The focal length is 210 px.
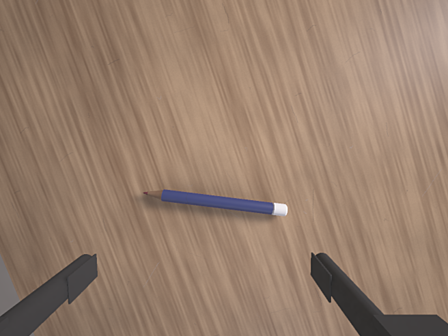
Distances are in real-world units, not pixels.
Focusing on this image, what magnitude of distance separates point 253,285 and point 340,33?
0.201m

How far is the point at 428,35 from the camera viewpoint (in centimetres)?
15.1

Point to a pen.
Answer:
[219, 202]

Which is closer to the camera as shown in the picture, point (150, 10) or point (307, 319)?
point (150, 10)

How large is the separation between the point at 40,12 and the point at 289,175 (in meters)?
0.219

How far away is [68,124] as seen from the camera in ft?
0.527

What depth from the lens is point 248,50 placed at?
0.506 ft

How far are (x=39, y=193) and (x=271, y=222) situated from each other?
0.181 metres

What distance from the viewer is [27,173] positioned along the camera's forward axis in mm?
165

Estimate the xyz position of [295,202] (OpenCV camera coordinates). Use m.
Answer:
(0.055, 0.026, 0.164)

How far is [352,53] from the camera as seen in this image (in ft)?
0.503

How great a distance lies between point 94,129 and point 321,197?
0.591 feet

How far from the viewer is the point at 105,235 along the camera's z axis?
0.168 metres

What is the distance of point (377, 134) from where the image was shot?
0.158m

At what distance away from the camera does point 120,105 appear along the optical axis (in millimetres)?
159

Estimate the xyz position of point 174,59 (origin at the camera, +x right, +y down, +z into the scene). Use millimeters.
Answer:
(-36, -80, 155)

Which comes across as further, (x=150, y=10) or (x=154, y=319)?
(x=154, y=319)
